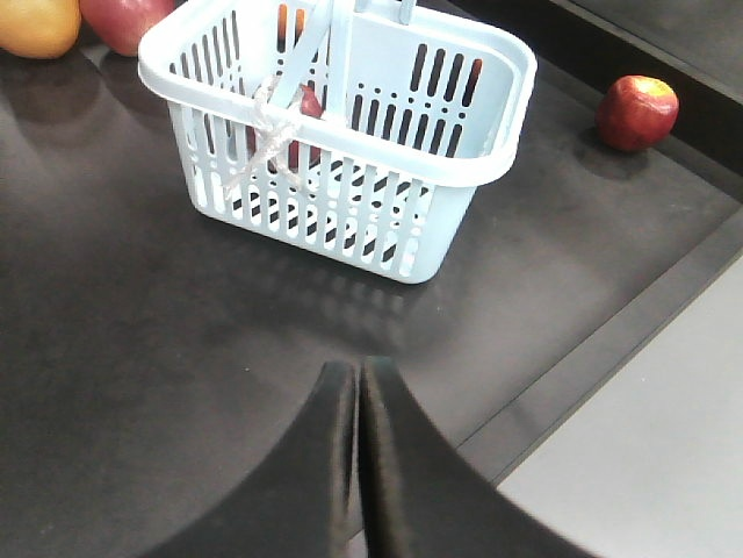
If a cover slid in from the right edge of the image, would the yellow fruit at (37, 28) be hidden after or before the bright red apple at (639, 109)?
Answer: after
If the robot grabbed at the view's centre and missed the yellow fruit at (37, 28), which way should the next attempt move, left or right?
Answer: left
After a quarter turn to the right, which edge would the bright red apple at (639, 109) be closer to, the top or bottom?
Answer: bottom
